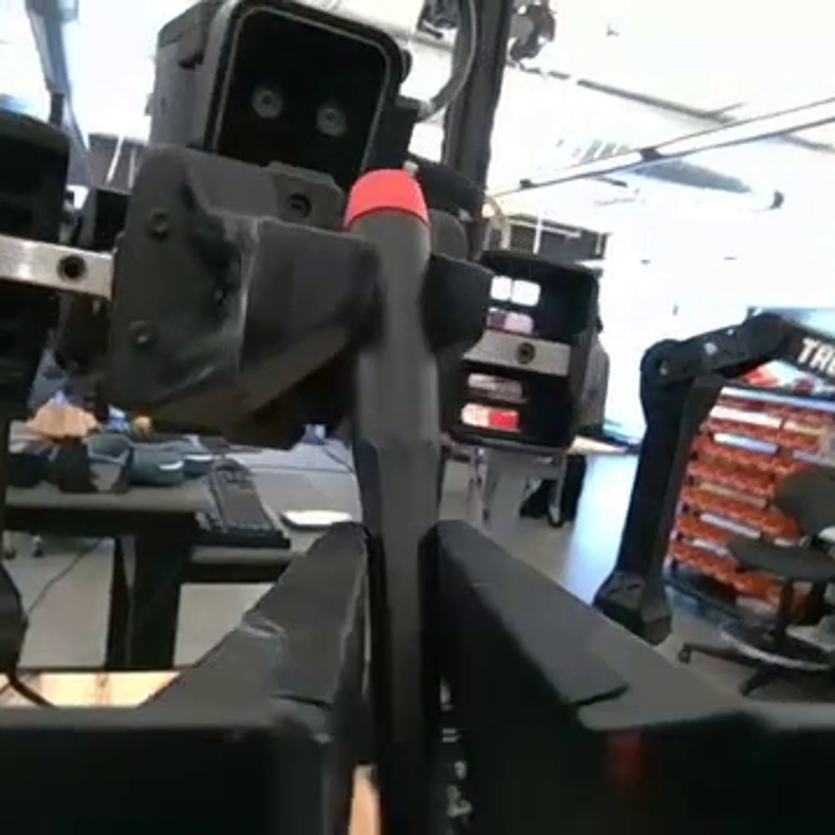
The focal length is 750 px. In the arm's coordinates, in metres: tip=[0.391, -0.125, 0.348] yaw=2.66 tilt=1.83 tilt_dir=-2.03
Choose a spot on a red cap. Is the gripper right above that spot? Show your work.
Red cap: pixel (388, 193)
Where the gripper would land: (409, 555)
Error right in the image ~ -0.008 m
Error up in the image ~ 0.014 m
Image right, in the arm's axes = (cos(yaw), sin(yaw)) = (cos(2.66), sin(2.66)) = (-0.886, 0.463)
Image up, in the arm's axes = (-sin(yaw), cos(yaw)) = (-0.463, -0.886)
Move = error right * image right + error up * image up = -0.008 * (-0.886, 0.463) + 0.014 * (-0.463, -0.886) = (0.001, -0.016) m
New position = tip + move = (0.391, -0.125) + (0.001, -0.016) = (0.392, -0.141) m
Length of the move = sqrt(0.001**2 + (-0.016)**2) = 0.016 m
Lined up (within 0.02 m)? 0.016 < 0.02, so yes
